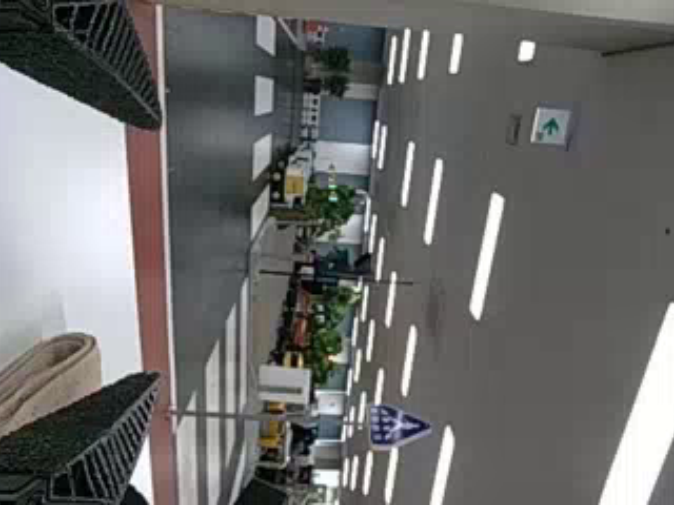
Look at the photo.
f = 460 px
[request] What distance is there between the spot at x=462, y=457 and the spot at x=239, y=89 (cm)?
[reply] 484.1 cm
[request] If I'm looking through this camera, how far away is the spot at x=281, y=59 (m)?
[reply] 8.471 m
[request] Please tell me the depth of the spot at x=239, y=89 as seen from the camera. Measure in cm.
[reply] 534.7 cm
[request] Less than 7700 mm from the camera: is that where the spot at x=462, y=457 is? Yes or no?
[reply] yes
